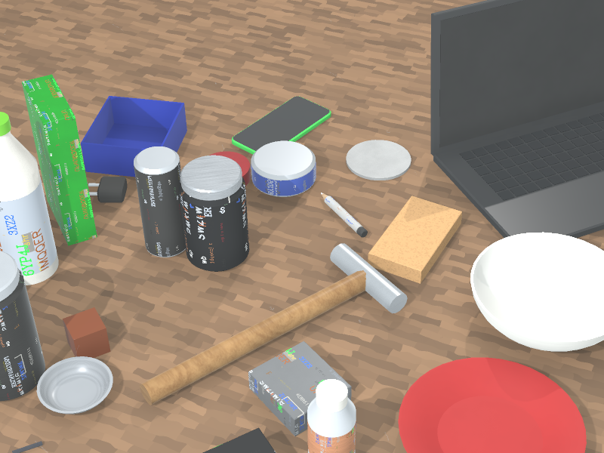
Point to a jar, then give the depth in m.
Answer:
(214, 213), 1.202 m

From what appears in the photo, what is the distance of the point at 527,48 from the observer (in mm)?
1398

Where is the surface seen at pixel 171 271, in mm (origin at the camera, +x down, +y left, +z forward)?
(54, 156, 1269)

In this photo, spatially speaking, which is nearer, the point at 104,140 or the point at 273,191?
the point at 273,191

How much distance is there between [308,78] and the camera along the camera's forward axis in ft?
5.240

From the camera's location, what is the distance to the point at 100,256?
129.2 centimetres

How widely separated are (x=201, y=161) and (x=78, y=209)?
0.172 meters

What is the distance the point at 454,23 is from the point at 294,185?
11.33 inches

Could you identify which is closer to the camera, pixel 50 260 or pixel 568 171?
pixel 50 260

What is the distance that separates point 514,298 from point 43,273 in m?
0.553

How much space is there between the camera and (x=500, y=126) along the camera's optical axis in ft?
4.739

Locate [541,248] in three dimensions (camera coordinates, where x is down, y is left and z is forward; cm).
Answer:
(2.6, -28.1, 123.9)

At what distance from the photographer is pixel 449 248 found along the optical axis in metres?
1.293

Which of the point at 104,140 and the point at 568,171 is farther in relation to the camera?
the point at 104,140

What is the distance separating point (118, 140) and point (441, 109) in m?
0.449

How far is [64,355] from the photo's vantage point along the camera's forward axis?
116.5cm

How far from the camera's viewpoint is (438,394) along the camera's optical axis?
3.608ft

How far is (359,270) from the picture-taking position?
122.9 centimetres
